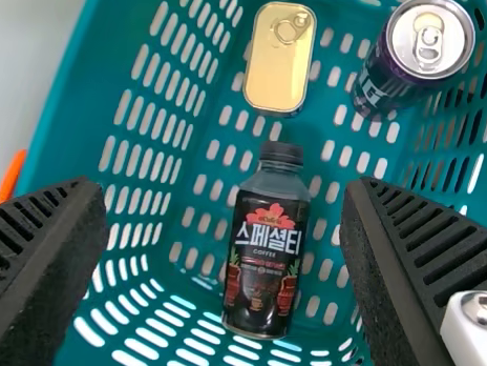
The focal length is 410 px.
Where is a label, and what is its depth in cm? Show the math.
Location: (267, 258)
Edges: (253, 334), (273, 198)
Apparent span = sqrt((273 - 253)**2 + (334 - 198)**2) = 137 px
True span ~ 11.1 cm
Depth = focal length * true span / apparent span = 410 * 11.1 / 137 = 33.2 cm
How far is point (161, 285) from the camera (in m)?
0.387
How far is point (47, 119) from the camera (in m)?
0.221
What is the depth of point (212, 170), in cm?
42.0
